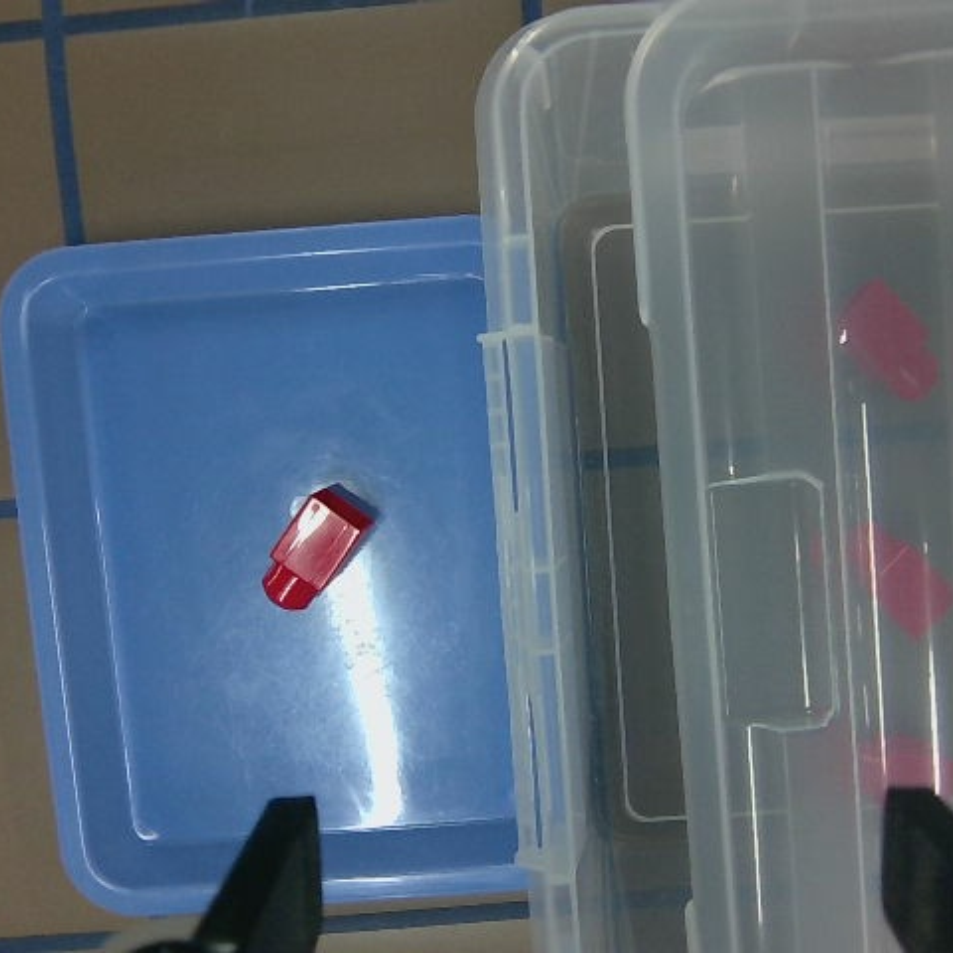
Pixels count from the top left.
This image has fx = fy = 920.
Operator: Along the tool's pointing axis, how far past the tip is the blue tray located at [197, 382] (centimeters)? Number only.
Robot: 31.6
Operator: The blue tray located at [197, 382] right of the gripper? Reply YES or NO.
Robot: NO
